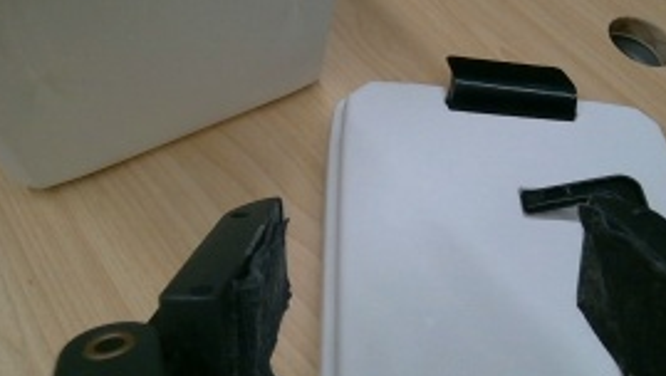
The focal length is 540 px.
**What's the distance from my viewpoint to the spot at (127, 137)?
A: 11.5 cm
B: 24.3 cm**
B: 24.3 cm

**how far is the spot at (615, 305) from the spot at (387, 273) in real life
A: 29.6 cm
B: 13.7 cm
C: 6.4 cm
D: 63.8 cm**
B: 13.7 cm

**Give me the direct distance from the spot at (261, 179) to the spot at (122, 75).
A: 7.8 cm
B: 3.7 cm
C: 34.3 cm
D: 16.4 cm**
A: 7.8 cm

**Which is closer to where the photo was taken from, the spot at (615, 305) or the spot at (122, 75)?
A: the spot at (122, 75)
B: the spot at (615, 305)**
B: the spot at (615, 305)

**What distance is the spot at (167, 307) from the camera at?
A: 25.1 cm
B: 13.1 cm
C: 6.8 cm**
C: 6.8 cm

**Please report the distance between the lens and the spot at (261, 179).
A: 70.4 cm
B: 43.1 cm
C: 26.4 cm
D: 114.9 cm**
C: 26.4 cm

